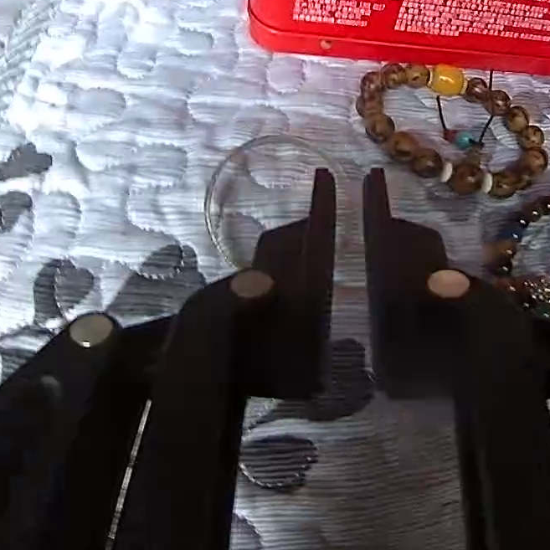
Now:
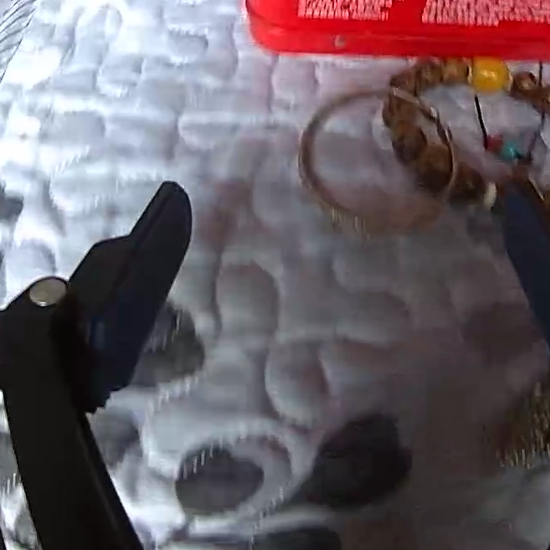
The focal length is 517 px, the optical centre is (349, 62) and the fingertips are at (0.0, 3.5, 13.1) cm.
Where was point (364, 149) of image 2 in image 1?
[342, 130]
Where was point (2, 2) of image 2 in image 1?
out of view
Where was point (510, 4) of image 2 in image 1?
[469, 19]
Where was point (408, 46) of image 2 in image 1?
[382, 50]
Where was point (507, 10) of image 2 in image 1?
[467, 24]
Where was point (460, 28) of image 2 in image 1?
[427, 37]
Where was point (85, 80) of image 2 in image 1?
[107, 63]
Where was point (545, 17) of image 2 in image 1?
[499, 31]
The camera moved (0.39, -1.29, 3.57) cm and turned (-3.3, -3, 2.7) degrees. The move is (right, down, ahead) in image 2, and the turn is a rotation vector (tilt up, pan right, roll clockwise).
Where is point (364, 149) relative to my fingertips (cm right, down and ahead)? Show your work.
In image 1: (342, 130)
Lens distortion: small
Corrected for the turn = (342, 130) rotated by (3.3, 3, -2.7) degrees = (372, 100)
Disparity in y = 100 - 149 = -49 px
Pixels from centre = 100 - 62 = 38 px
Depth = (focal length * move down - pixels from centre * move ahead) / disparity = (517 * (-1.29) - 38 * 3.57) / (-49) = (-666.93 - 135.66) / (-49) = -802.59 / (-49) = 16.4 cm
Right of the camera = (x - centre x) * depth / focal length = (364 - 349) * 16.4 / 517 = 0.5 cm
Down from the camera = (y - centre y) * depth / focal length = (149 - 62) * 16.4 / 517 = 2.8 cm
Offset = (right, down, depth) - fingertips = (0.5, 2.8, 16.4) - (0.0, 3.5, 13.1) = (0.5, -0.7, 3.3) cm
Between the fingers? no
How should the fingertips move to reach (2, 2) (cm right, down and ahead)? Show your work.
In image 1: out of view, so can't triangulate
Depth by eye ≈ 18.7 cm
Right of the camera ≈ -15.1 cm
Down from the camera ≈ -2.6 cm
Offset = (right, down, depth) - fingertips = (-15.1, -2.6, 18.7) - (0.0, 3.5, 13.1) = (-15.1, -6.1, 5.6) cm
Between the fingers? no
